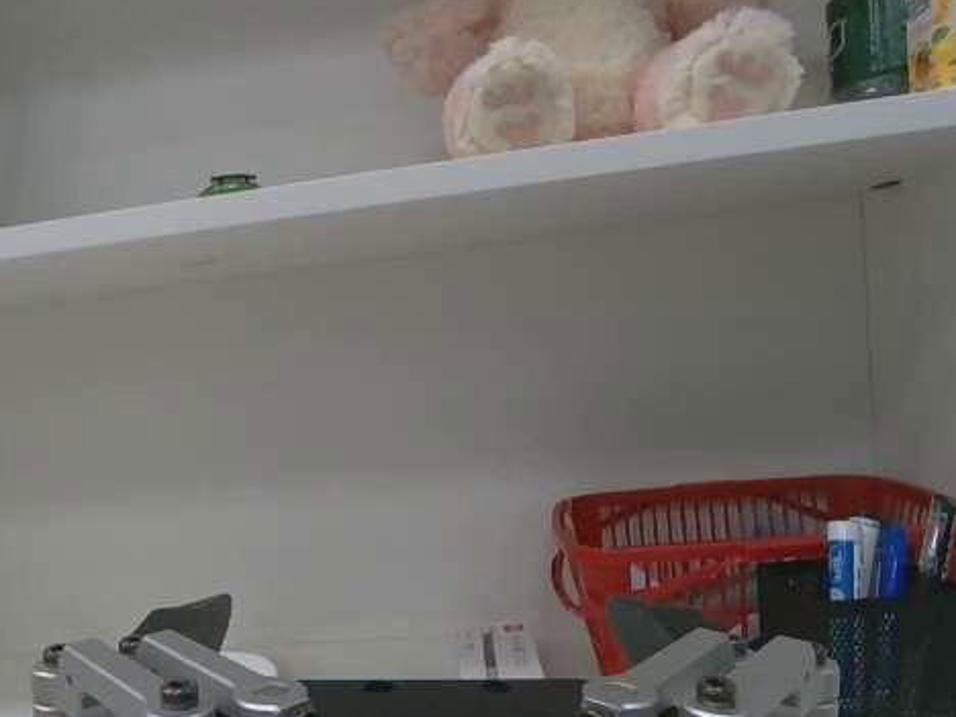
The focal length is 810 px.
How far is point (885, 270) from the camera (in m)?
0.58
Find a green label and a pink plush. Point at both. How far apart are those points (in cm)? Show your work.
Green label: at (863, 17), depth: about 46.5 cm
Pink plush: at (583, 31), depth: about 48.6 cm
Offset in the image plane: about 15.8 cm
Depth offset = 48.6 - 46.5 = 2.1 cm
Total distance = sqrt(offset in the image plane^2 + depth offset^2) = sqrt(15.8^2 + 2.1^2) = 15.9 cm
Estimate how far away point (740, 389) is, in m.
0.63
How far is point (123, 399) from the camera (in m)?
0.71
